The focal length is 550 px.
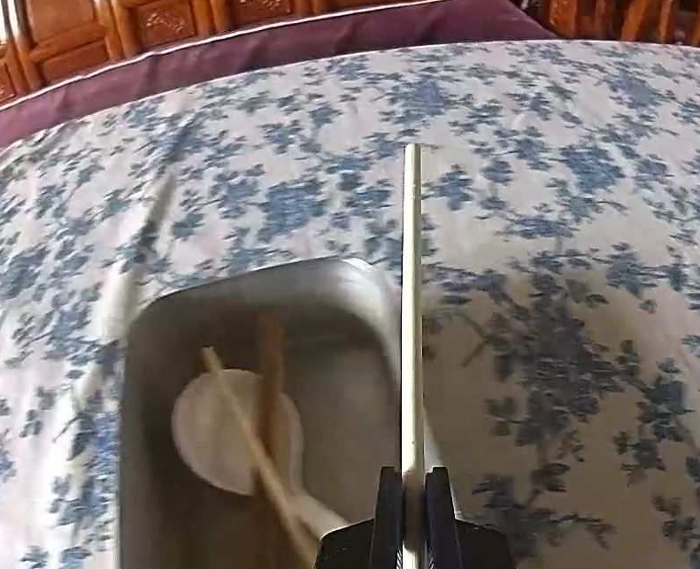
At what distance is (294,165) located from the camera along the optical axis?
1.390ft

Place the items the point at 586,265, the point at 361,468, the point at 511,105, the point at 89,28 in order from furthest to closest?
the point at 89,28, the point at 511,105, the point at 586,265, the point at 361,468

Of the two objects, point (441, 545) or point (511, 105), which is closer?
point (441, 545)

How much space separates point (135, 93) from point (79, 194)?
1.793ft

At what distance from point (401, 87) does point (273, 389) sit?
370mm

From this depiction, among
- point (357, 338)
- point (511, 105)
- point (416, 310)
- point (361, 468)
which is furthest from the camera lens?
point (511, 105)

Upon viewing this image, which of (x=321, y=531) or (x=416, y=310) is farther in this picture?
(x=321, y=531)

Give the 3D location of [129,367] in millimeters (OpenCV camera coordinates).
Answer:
(-99, 35, 228)

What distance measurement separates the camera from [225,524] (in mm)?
223

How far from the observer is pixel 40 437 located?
0.267 meters

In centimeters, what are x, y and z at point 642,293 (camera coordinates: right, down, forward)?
(17.2, 0.2, 29.0)

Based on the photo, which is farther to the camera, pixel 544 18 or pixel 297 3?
pixel 297 3

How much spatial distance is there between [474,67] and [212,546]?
0.506m

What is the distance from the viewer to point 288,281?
260 mm

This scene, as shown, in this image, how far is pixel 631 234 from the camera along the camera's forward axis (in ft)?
1.076

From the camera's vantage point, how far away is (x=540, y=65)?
535 mm

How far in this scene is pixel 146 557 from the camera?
0.588 feet

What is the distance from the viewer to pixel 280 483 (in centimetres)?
20.8

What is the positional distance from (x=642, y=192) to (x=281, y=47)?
0.776m

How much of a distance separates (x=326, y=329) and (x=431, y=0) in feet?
3.421

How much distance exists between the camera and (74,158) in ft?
1.647

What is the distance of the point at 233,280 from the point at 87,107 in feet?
2.822

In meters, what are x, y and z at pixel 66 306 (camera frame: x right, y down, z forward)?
(-0.197, 0.010, 0.342)
